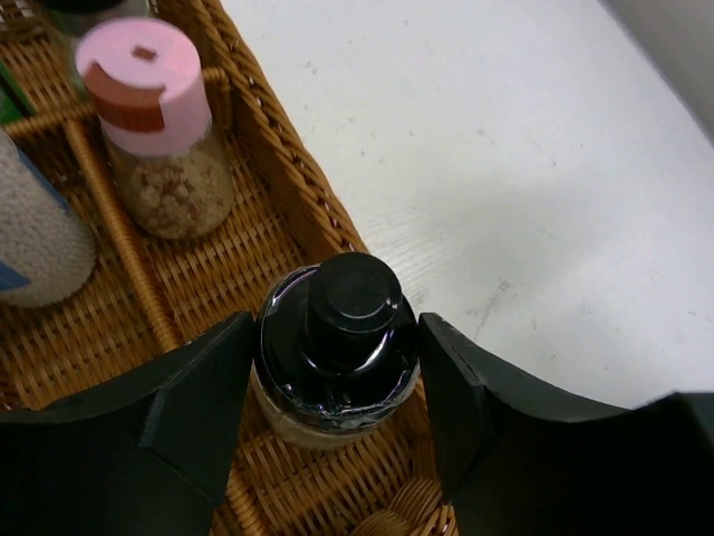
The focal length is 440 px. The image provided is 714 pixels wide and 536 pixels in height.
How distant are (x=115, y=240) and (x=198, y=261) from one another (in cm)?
6.2

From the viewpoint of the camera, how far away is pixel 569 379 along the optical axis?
296 millimetres

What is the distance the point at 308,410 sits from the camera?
12.5 cm

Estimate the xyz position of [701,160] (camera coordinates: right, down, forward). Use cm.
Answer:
(32.6, -10.5, 39.8)

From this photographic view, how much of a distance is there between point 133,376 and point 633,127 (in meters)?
0.46

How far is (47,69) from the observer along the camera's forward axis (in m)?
0.28

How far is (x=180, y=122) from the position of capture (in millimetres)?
183

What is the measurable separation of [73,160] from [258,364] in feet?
0.62

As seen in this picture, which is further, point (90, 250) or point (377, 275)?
point (90, 250)

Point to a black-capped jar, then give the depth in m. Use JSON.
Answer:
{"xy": [348, 299], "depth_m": 0.109}

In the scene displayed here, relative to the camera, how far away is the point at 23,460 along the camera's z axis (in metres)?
0.05

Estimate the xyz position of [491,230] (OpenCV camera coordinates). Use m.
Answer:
(0.106, -0.032, 0.322)

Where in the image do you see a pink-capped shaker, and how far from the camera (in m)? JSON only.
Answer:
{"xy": [157, 124], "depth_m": 0.177}

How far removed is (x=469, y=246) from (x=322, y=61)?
184 millimetres

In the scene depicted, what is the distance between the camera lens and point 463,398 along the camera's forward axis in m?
0.08

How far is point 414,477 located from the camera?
0.762 ft

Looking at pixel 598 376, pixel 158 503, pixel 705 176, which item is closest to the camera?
pixel 158 503

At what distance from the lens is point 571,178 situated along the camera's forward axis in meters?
0.36

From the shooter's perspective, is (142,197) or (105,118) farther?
(142,197)
